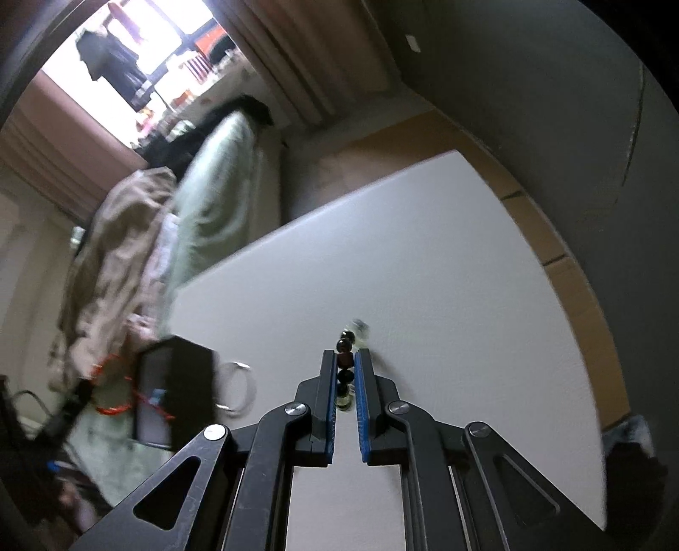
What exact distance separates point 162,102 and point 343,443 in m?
1.95

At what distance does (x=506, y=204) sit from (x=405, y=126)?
0.65m

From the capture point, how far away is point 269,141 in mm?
1061

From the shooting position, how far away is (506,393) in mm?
128

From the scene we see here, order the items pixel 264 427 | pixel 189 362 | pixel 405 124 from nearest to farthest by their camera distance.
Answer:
1. pixel 264 427
2. pixel 189 362
3. pixel 405 124

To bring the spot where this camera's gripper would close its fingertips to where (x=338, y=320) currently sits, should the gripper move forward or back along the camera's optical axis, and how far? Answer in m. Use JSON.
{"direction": "forward", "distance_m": 0.078}

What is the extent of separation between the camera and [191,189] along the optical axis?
595mm

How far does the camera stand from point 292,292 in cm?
24.3

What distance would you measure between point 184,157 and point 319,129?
845 millimetres

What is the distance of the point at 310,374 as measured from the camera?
0.20 metres

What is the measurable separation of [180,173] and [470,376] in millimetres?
996

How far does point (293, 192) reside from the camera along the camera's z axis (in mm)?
1118

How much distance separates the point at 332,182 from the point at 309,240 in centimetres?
86.1

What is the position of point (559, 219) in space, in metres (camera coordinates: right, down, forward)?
(0.563, -0.189, 0.489)

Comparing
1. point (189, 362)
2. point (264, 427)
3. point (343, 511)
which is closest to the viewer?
point (264, 427)

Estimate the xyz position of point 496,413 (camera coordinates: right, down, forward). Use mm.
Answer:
(92, 74, 125)

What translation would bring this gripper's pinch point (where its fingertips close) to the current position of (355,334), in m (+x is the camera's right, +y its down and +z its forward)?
(0.008, -0.005, 0.064)

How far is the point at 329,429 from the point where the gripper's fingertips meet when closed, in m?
0.06

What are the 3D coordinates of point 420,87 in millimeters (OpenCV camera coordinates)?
(388, -1029, 973)

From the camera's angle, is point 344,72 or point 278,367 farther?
point 344,72

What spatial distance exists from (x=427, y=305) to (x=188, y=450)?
0.17 m

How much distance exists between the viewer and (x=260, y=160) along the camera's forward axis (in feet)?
2.94

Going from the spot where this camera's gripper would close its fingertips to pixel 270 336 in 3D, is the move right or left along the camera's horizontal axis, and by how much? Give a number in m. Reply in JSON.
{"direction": "left", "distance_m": 0.068}

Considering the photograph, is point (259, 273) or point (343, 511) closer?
point (343, 511)

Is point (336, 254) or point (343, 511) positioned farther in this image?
point (336, 254)

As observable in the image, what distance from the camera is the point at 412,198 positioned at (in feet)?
0.73

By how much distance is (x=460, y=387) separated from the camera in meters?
0.14
